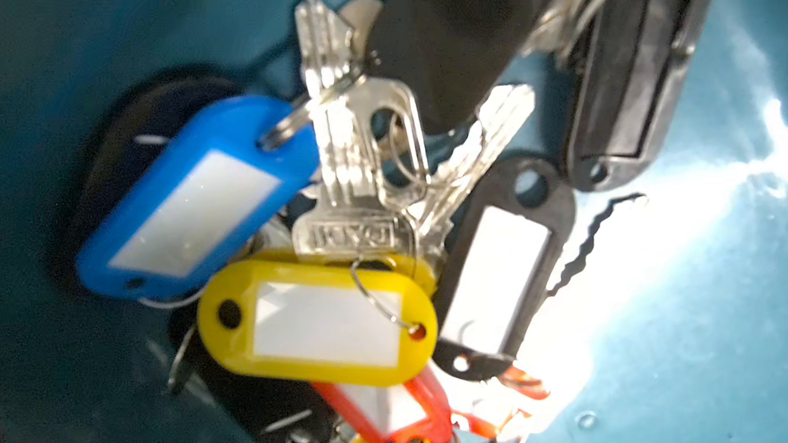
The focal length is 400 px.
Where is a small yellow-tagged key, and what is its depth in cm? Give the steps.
Position in the image: (288, 319)
Edges: (197, 313), (436, 332)
Span in pixels = sqrt((436 - 197)^2 + (332 - 313)^2) = 240 px
Physical span: about 4.8 cm
Depth = focal length * physical span / span in pixels = 400 * 4.8 / 240 = 8.0 cm
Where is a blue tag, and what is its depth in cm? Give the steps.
Position in the image: (216, 185)
Edges: (154, 162), (240, 249)
Span in pixels = sqrt((240 - 154)^2 + (249 - 162)^2) = 122 px
Physical span: about 2.0 cm
Depth = focal length * physical span / span in pixels = 400 * 2.0 / 122 = 6.6 cm
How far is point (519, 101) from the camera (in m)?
0.073
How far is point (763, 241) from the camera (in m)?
0.086
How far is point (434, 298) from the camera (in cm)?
8.5
